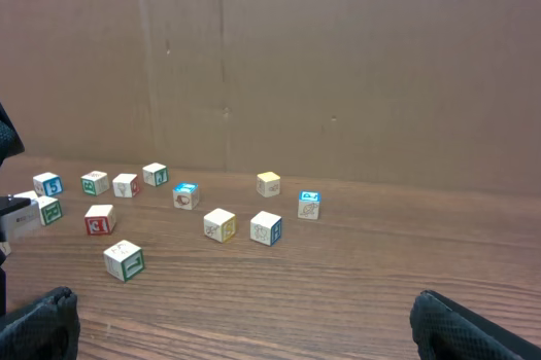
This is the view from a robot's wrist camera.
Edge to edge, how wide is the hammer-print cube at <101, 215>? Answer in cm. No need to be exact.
I'd say 4 cm.
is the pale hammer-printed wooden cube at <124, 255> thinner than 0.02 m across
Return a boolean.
false
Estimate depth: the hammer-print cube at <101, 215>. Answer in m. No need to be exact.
It's about 0.44 m away.
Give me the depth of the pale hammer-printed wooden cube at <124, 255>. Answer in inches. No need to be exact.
Its depth is about 14 in.
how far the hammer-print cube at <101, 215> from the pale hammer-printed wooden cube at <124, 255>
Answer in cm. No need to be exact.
Around 11 cm, point to point.
